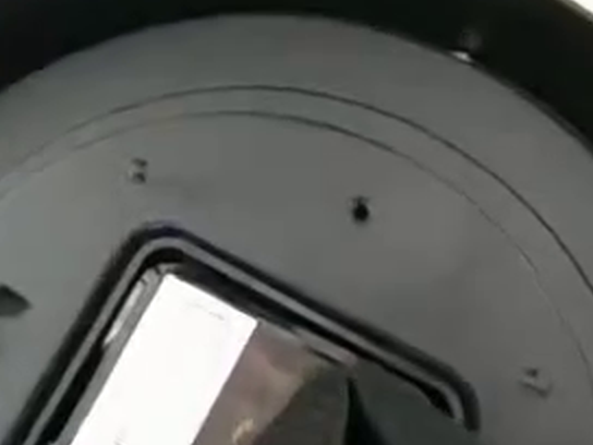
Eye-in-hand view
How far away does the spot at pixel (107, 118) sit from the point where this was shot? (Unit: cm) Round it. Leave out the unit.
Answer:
14
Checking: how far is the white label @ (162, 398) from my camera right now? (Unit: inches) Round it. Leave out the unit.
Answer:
5
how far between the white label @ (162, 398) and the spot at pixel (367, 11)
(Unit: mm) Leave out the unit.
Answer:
83
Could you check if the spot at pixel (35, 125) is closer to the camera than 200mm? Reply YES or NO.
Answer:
YES
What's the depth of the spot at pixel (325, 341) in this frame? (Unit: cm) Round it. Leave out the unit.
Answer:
13
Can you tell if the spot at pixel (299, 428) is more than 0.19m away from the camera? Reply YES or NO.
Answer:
NO
